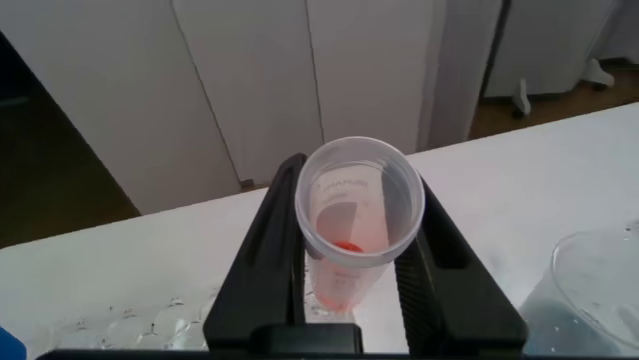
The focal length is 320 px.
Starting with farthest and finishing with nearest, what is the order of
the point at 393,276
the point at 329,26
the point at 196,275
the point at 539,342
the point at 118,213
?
the point at 118,213, the point at 329,26, the point at 196,275, the point at 393,276, the point at 539,342

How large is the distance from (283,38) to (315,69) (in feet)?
0.509

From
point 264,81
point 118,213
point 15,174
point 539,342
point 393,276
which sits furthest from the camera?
point 15,174

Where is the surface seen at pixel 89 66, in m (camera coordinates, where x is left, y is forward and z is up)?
(0.611, 0.872, 0.306)

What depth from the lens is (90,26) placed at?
835 mm

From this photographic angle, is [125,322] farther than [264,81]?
No

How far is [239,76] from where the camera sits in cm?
113.7

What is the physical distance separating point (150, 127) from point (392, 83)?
0.804 meters

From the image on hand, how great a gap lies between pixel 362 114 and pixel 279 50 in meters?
0.366

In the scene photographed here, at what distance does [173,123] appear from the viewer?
1120 millimetres

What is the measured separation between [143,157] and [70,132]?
1.471 metres

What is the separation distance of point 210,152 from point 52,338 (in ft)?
3.310

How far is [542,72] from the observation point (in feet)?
4.975

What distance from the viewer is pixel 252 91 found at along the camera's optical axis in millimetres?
1181

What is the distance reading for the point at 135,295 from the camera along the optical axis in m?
0.344

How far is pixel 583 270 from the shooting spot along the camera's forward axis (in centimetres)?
20.4

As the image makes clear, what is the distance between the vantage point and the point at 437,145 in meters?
1.388

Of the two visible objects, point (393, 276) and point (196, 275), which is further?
point (196, 275)

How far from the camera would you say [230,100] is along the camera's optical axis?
47.03 inches

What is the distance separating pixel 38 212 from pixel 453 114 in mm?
2015

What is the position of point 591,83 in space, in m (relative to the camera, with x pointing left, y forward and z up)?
(-1.448, 1.666, 0.496)

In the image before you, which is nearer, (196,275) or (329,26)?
(196,275)

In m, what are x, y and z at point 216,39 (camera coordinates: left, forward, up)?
(0.316, 1.042, 0.451)
